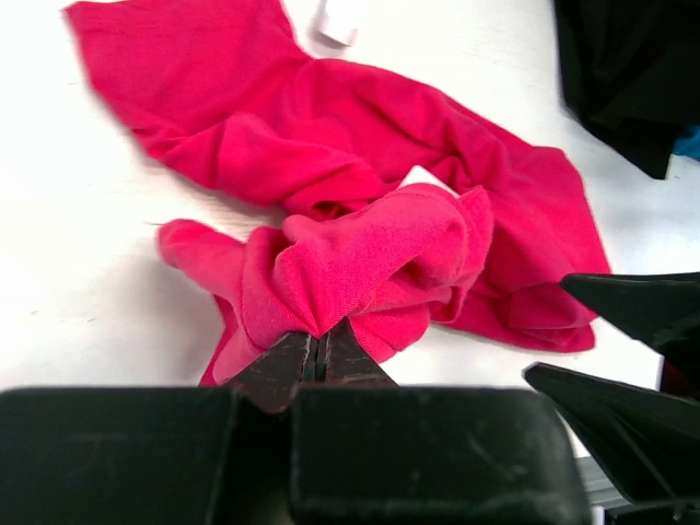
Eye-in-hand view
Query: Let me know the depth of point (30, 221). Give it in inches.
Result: 11.0 inches or so.
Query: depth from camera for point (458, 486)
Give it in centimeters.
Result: I'd say 3.0 centimeters.
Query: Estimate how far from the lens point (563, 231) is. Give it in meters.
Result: Point (563, 231) sits about 0.367 meters away.
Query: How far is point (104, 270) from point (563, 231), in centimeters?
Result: Somewhere around 36.3 centimeters.
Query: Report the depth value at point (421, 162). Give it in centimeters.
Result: 36.3 centimeters.
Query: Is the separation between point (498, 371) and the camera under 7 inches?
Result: No.
